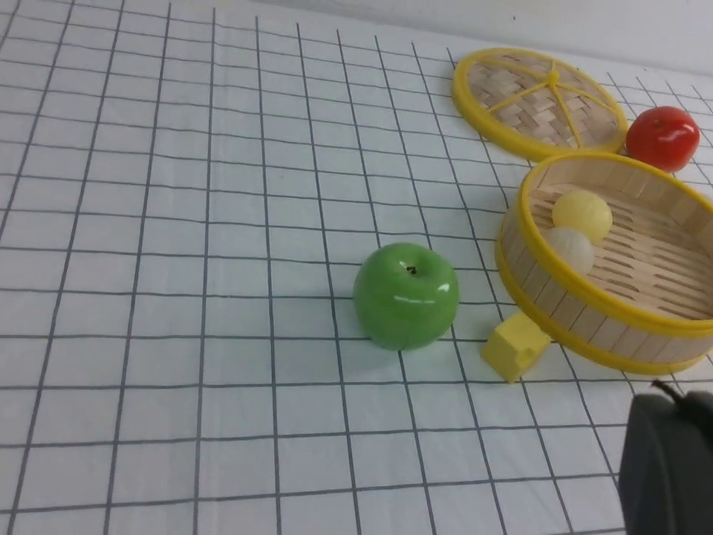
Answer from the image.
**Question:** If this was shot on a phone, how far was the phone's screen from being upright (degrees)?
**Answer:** Approximately 46°

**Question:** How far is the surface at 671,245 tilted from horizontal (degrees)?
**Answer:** Approximately 2°

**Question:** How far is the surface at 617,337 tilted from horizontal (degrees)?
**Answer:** Approximately 90°

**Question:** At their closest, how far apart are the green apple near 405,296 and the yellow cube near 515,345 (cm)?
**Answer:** Approximately 3.7 centimetres

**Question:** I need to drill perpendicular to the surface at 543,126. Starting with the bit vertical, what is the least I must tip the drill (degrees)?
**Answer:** Approximately 16°

